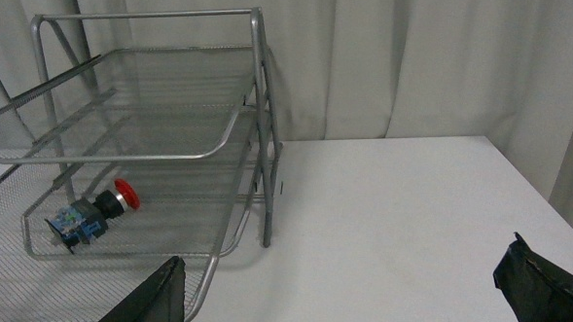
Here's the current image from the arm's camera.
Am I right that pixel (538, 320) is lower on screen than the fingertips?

Yes.

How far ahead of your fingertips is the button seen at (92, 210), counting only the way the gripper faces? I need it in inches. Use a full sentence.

Along the gripper's pointing direction, the button seen at (92, 210) lies ahead of the fingertips by 9.0 in.

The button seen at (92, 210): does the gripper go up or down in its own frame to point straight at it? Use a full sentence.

For pointing at the button seen at (92, 210), the required vertical shift in gripper coordinates is down.

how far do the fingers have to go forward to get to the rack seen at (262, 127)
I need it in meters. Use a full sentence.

The forward distance from the fingertips along the approach axis to the rack seen at (262, 127) is 0.385 m.

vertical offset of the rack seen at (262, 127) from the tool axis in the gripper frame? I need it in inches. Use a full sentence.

The up/down move of the end effector in its own frame that lines it up with the rack seen at (262, 127) is 5.2 in down.

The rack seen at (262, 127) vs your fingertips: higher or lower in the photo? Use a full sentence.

The rack seen at (262, 127) is higher in the photo.

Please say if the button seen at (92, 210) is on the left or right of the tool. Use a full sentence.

For alignment with the button seen at (92, 210), the direction of travel is left.

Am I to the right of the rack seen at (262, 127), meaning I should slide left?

Yes

